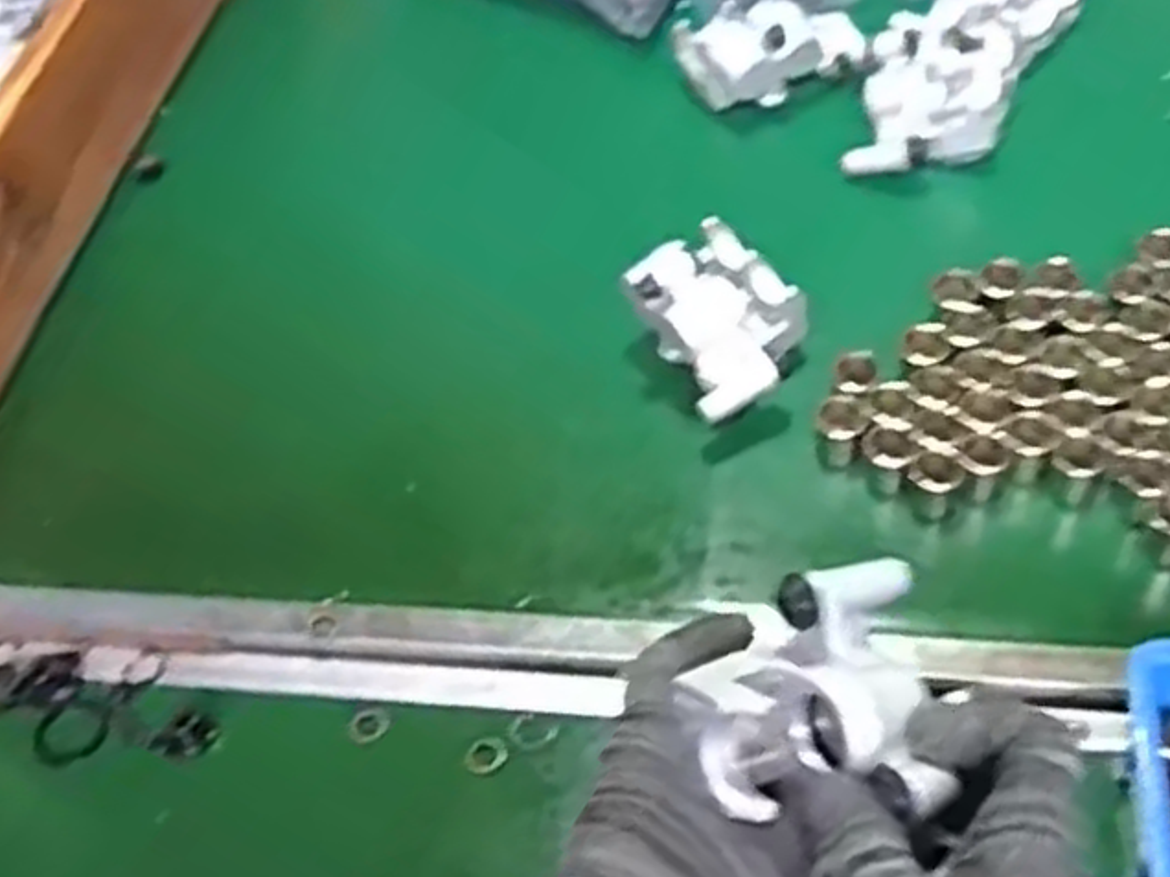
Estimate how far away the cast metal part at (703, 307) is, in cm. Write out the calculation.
Edges: (671, 240), (771, 390)
True size ≈ 9.0 cm
Size in pixels = √((771 - 671)² + (390 - 240)²) = 180 px
Focal length ≈ 1290 px
Distance from the camera = focal length · true size / size in pixels = 1290 · 9.0 / 180 = 64.5 cm
